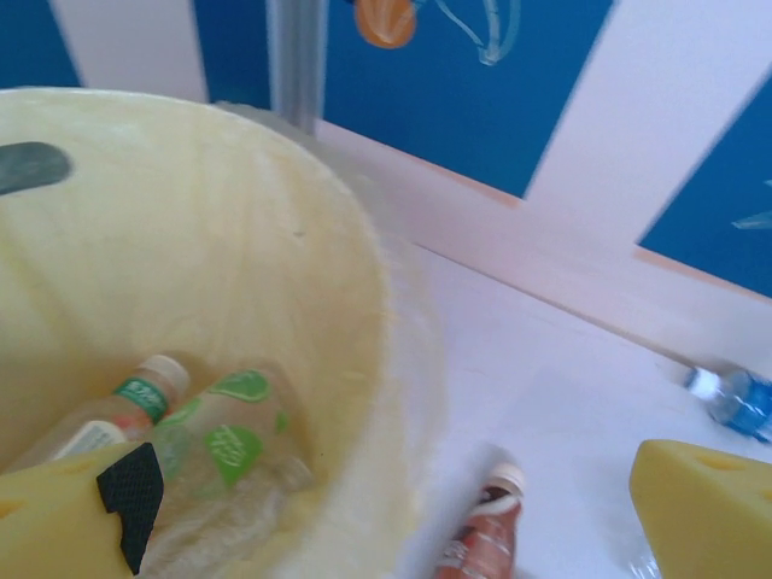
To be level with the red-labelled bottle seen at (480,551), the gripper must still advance 6.5 in.
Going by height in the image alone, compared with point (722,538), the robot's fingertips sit higher.
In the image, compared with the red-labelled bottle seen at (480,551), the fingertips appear higher.
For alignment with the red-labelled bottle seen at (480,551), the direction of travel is right.
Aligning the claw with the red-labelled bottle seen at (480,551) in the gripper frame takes 2.7 in right and 10.2 in down.
